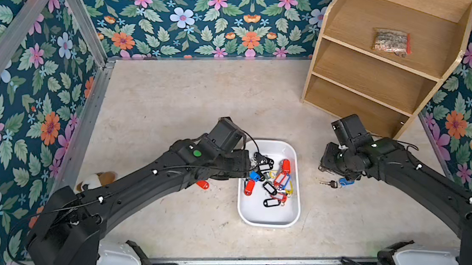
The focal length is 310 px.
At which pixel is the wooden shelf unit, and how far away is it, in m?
(387, 44), 0.799 m
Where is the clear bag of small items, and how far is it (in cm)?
(398, 42), 79.1 cm
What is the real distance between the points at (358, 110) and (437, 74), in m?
0.330
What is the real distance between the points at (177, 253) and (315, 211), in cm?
38.7
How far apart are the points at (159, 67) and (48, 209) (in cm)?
81.8
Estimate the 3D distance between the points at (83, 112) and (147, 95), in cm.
24.3
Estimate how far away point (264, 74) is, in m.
1.187
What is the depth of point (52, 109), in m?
0.964
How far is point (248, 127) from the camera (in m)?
1.034
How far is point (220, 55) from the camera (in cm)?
125.5
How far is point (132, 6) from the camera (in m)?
1.076
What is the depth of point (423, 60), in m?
0.784
